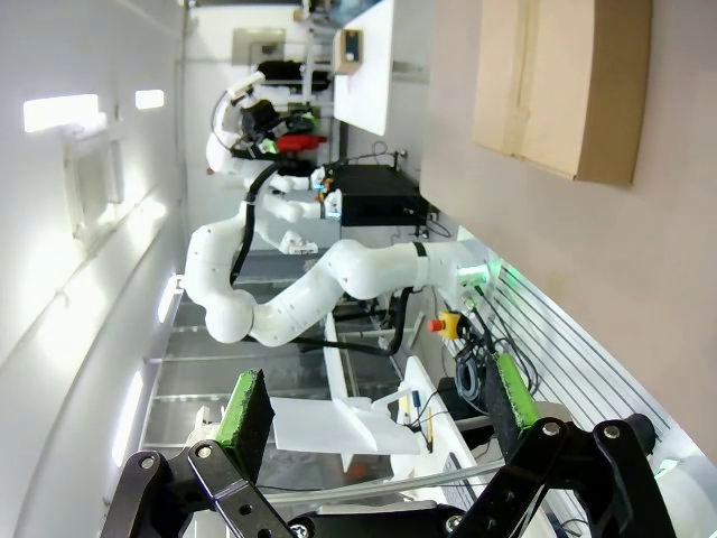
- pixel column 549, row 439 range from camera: 0.1 meters
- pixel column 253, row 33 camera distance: 5.0 meters
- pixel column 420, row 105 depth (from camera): 3.3 meters
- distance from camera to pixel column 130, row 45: 3.3 meters
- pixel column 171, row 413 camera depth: 3.2 meters
